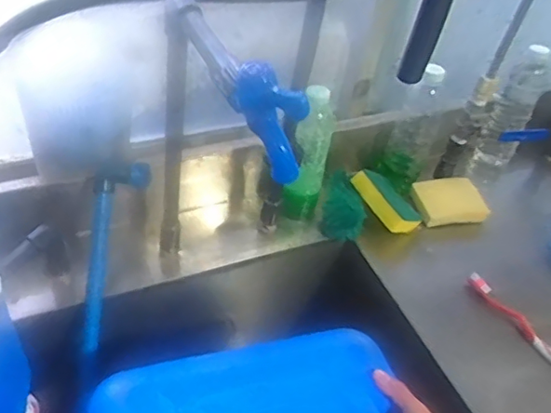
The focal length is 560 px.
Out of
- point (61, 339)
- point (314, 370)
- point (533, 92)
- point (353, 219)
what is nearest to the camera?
point (314, 370)

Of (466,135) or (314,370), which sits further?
(466,135)

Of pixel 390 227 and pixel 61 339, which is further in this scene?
pixel 390 227

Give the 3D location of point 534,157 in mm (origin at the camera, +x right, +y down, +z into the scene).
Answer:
(453, -86, 1011)

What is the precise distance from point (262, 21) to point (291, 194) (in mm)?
241

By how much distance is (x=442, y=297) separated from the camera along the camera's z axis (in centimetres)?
77.7

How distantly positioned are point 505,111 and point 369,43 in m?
0.255

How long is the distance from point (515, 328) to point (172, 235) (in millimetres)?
459

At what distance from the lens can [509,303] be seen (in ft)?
2.511

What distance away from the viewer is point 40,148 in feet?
2.324

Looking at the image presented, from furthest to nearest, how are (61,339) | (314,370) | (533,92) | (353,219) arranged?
1. (533,92)
2. (353,219)
3. (61,339)
4. (314,370)

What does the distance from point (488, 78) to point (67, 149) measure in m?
0.569

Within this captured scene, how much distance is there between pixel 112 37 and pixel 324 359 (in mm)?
491

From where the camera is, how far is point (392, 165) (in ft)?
2.848

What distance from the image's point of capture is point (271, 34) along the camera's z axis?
78.0 cm

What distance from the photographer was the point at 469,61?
1016 millimetres

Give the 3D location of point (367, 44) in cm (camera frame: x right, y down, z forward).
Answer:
(13.9, -24.7, 86.2)

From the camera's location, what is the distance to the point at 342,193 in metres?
0.839

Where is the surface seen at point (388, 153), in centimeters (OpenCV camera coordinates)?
(17.2, -8.2, 86.9)

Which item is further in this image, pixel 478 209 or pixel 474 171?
pixel 474 171

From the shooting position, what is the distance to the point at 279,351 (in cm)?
58.7

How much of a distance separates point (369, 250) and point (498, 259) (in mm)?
199

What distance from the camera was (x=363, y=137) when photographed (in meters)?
0.875
